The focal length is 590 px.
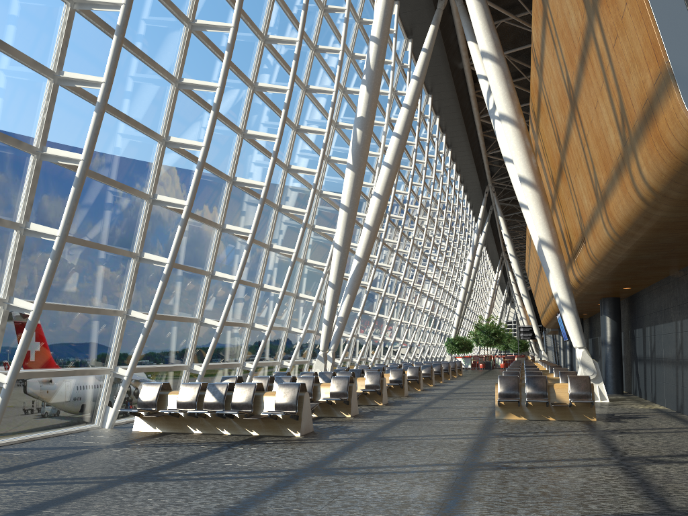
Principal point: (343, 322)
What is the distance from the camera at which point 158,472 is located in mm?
6890

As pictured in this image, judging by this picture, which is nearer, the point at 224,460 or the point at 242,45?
the point at 224,460

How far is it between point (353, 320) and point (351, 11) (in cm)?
1231

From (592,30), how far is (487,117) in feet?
111

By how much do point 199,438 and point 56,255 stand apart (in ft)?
11.7

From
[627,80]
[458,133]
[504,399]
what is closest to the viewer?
[627,80]

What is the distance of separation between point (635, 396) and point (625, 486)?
509 inches

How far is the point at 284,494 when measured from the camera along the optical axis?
5.73m

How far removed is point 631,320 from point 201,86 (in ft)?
46.6

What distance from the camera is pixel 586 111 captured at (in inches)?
343

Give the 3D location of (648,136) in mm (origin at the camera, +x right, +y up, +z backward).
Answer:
(3189, 1947, -6213)

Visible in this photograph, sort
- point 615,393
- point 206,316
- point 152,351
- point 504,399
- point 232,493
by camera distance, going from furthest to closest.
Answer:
point 615,393, point 206,316, point 152,351, point 504,399, point 232,493

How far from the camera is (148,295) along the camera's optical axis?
38.9 ft

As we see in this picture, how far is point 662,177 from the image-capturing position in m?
6.40

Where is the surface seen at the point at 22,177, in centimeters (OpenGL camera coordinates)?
(-461, 207, -849)

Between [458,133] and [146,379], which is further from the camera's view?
[458,133]

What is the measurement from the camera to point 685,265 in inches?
461

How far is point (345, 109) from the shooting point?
1954 cm

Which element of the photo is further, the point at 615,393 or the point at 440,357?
the point at 440,357

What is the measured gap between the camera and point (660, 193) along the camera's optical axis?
6.82 metres

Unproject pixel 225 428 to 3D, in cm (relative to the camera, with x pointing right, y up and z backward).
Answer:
(-205, -184, -1024)

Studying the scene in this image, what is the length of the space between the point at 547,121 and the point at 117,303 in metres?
9.63

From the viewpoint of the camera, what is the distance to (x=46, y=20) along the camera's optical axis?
829 centimetres
